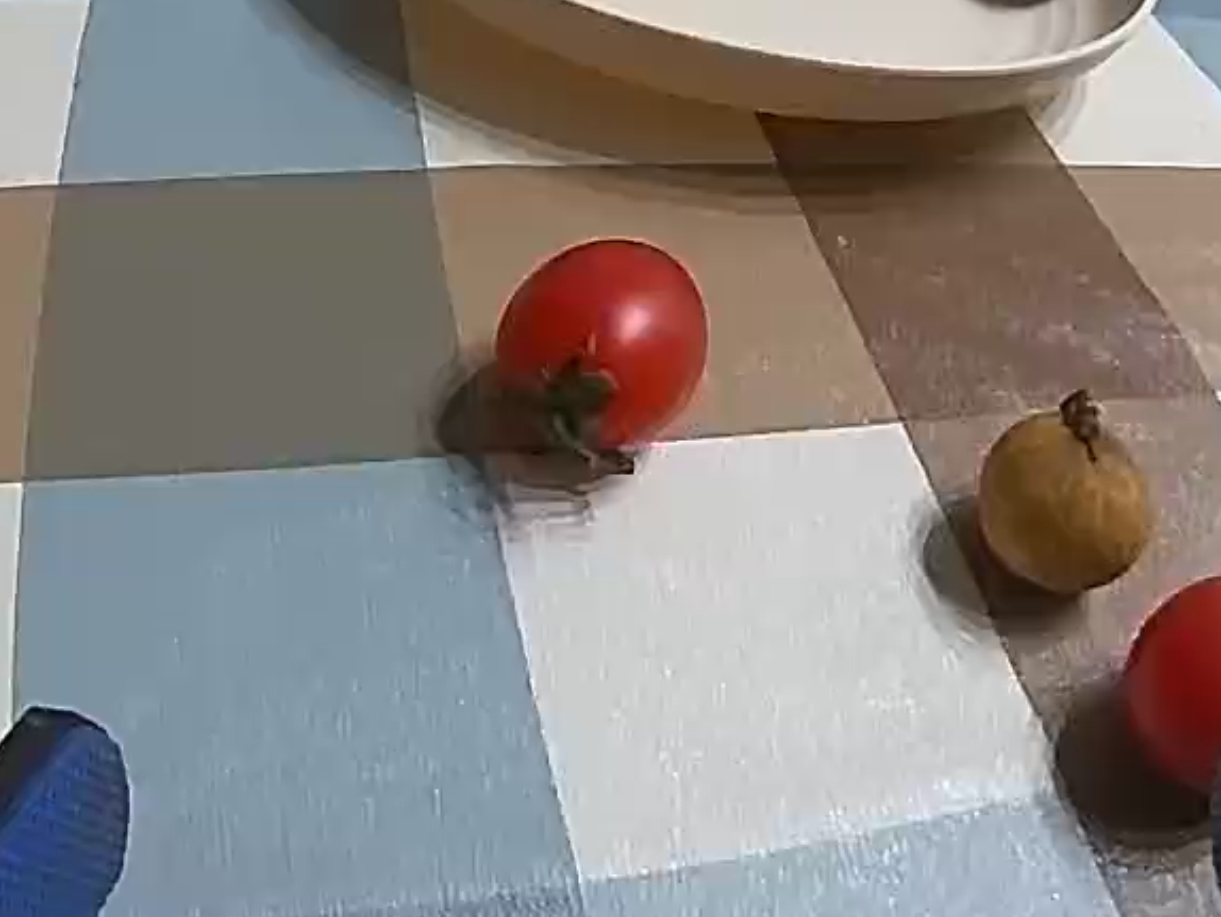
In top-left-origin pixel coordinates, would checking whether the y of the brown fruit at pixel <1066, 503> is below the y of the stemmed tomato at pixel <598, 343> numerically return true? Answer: No
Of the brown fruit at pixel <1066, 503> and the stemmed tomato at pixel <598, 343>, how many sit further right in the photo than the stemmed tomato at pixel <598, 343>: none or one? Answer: One
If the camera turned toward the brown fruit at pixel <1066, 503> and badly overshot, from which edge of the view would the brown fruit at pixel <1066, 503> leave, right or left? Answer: Left
